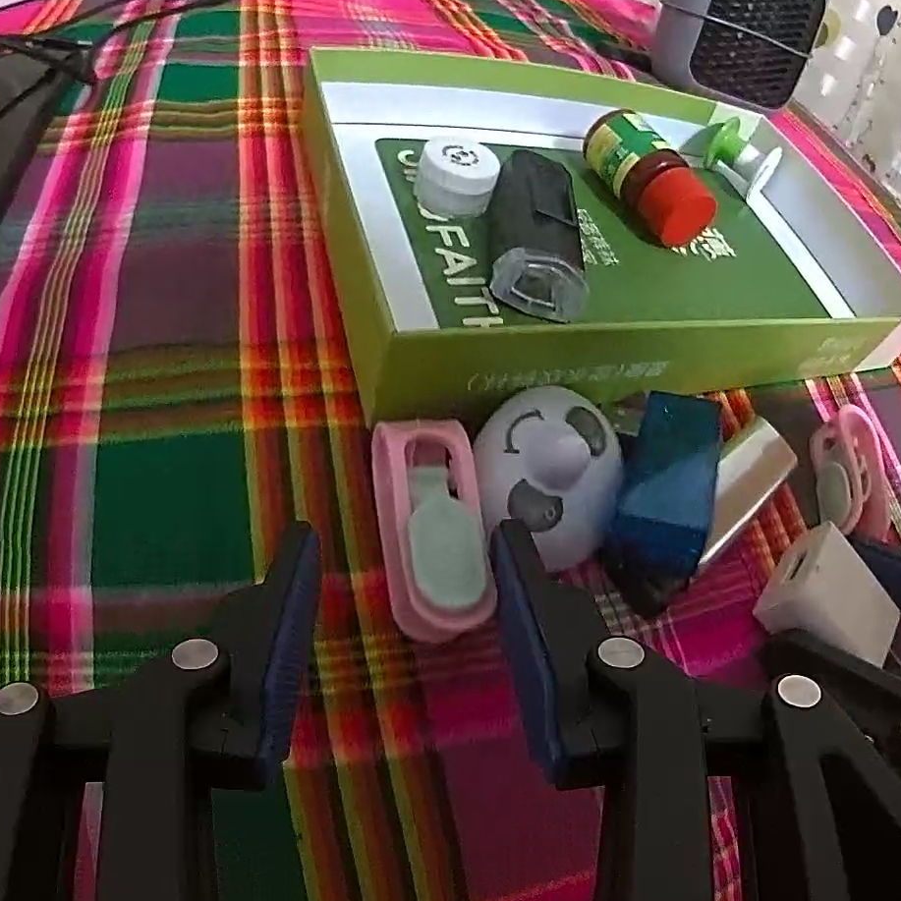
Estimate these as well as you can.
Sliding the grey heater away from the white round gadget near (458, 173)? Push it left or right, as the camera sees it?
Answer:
Right
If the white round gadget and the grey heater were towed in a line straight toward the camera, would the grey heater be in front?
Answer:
No
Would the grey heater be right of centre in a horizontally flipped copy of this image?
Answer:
No
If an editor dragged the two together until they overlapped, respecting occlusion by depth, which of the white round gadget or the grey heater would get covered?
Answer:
The grey heater
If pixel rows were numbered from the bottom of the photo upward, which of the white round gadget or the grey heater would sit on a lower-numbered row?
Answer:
The white round gadget
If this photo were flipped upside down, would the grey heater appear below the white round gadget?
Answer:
Yes
